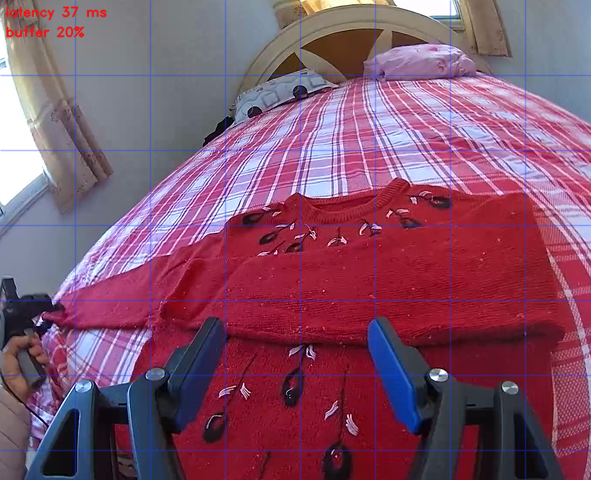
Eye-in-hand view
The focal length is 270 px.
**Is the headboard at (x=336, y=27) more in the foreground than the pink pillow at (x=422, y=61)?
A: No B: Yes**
A

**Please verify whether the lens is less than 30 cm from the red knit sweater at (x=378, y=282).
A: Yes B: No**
A

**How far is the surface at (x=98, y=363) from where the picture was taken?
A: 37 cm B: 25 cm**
B

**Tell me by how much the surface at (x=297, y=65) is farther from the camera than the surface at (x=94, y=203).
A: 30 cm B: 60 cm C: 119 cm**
A

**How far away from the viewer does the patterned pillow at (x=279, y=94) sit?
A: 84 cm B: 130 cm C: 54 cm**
B

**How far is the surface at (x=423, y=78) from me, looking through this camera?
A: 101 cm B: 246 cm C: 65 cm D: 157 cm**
A

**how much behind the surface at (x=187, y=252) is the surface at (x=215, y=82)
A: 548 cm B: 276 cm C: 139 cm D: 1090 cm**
C

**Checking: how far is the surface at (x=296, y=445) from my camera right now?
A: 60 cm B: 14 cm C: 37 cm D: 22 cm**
B

